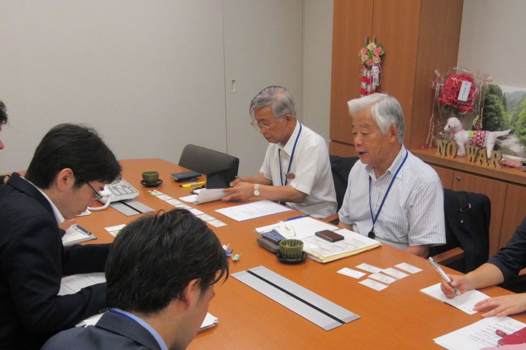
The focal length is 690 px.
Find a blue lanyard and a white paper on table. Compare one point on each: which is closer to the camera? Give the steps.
Blue lanyard: pixel (383, 198), depth ≈ 221.3 cm
White paper on table: pixel (483, 336), depth ≈ 159.2 cm
Compare the depths: 159.2 < 221.3
Closer to the camera: white paper on table
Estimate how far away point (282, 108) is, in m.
2.474
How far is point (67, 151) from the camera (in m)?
1.634
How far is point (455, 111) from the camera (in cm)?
325.6
